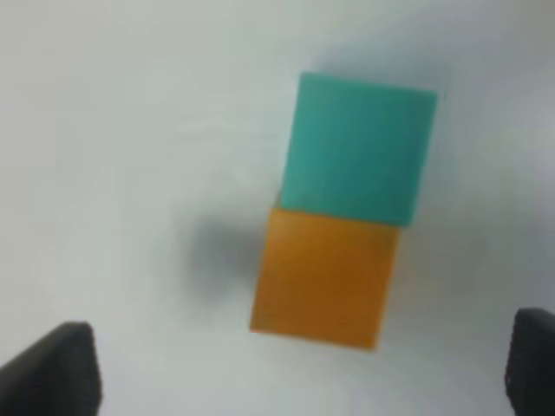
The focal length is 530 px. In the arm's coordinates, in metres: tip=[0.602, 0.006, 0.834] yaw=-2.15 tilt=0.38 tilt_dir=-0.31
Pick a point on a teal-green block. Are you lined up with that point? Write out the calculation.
Teal-green block: at (361, 136)
Where the gripper would land: (296, 306)
Offset right in the image ≈ 0.018 m
Offset up in the image ≈ 0.049 m
Image right, in the arm's axes = (cos(yaw), sin(yaw)) = (cos(-2.15), sin(-2.15)) = (-0.547, -0.837)
Image up, in the arm's axes = (-sin(yaw), cos(yaw)) = (0.837, -0.547)
Move = offset right × image right + offset up × image up = 0.018 × (-0.547, -0.837) + 0.049 × (0.837, -0.547) = (0.031, -0.042) m
Target = tip + move = (0.602, 0.006) + (0.031, -0.042) = (0.633, -0.036) m
Distance to move = √(0.031² + (-0.042)²) = 0.052 m
Lined up (within 0.02 m)? 0.052 ≥ 0.02, so no
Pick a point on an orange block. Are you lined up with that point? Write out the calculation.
Orange block: at (326, 269)
Where the gripper would land: (296, 306)
Offset right in the image ≈ 0.010 m
Offset up in the image ≈ 0.011 m
Image right, in the arm's axes = (cos(yaw), sin(yaw)) = (cos(-2.15), sin(-2.15)) = (-0.547, -0.837)
Image up, in the arm's axes = (-sin(yaw), cos(yaw)) = (0.837, -0.547)
Move = offset right × image right + offset up × image up = 0.010 × (-0.547, -0.837) + 0.011 × (0.837, -0.547) = (0.004, -0.014) m
Target = tip + move = (0.602, 0.006) + (0.004, -0.014) = (0.606, -0.008) m
Distance to move = √(0.004² + (-0.014)²) = 0.015 m
Lined up (within 0.02 m)? 0.015 < 0.02, so yes
